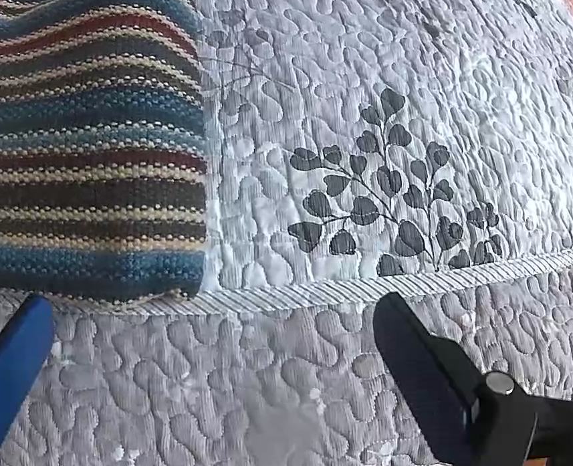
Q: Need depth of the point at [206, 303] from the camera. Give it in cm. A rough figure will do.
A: 29
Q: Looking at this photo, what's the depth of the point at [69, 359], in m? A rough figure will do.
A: 0.25
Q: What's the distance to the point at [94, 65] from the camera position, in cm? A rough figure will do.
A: 22
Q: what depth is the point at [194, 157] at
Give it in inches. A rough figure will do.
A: 10
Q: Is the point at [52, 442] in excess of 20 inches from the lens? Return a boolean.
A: False
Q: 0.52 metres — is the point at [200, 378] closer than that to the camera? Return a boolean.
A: True
